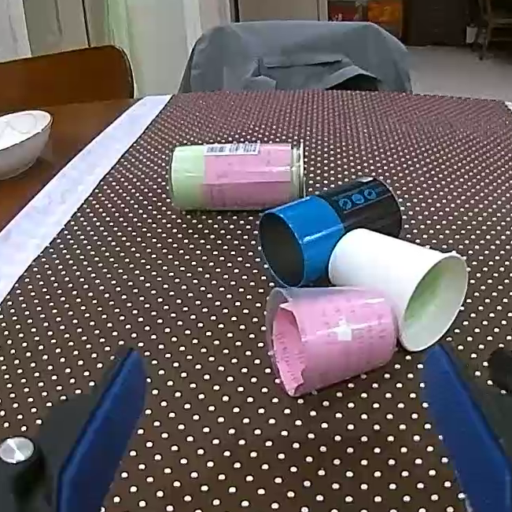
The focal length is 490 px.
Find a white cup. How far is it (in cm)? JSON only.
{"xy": [401, 284], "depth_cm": 30.6}
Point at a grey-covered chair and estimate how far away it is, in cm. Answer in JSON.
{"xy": [295, 56], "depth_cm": 102.8}
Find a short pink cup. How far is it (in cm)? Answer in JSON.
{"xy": [330, 339], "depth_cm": 27.5}
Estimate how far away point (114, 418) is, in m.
0.096
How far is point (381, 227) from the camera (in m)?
0.387
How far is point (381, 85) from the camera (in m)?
0.997
